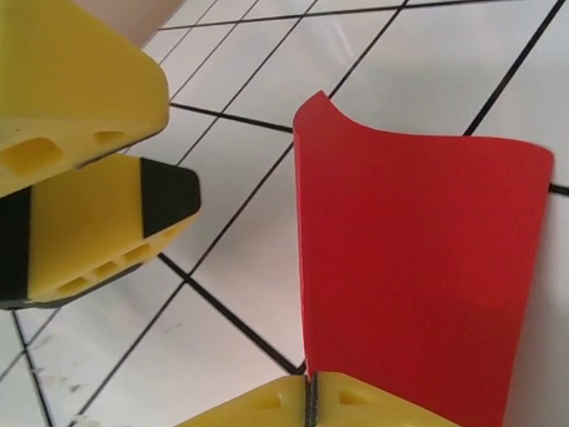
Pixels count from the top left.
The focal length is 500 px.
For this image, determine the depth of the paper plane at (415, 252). Estimated at 17.3 centimetres.
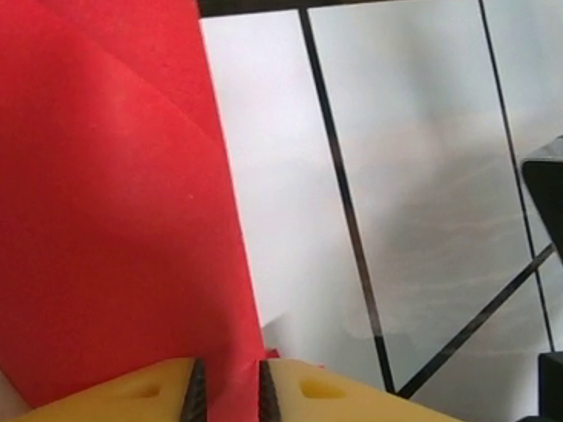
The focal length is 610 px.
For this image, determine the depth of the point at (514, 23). Estimated at 23.2 centimetres.
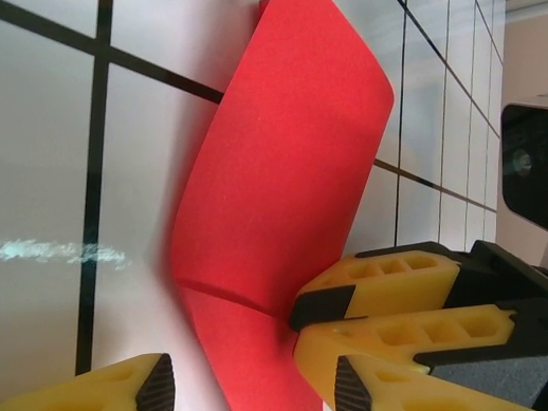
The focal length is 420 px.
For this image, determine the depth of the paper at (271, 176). Estimated at 13.9 centimetres.
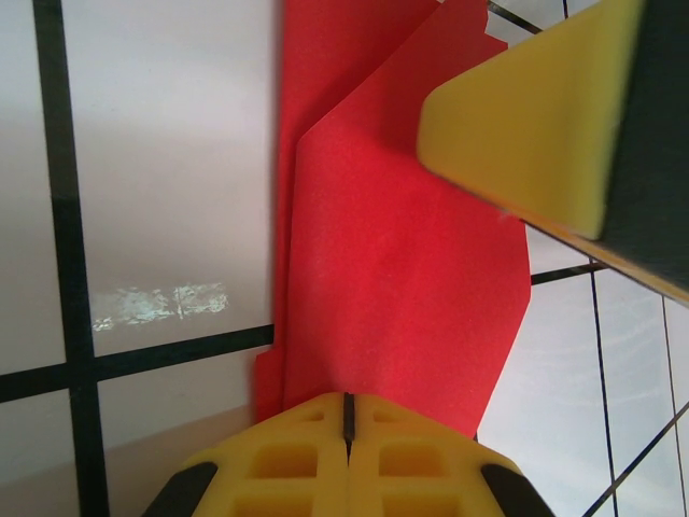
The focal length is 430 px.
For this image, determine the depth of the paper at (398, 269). Estimated at 10.8 centimetres.
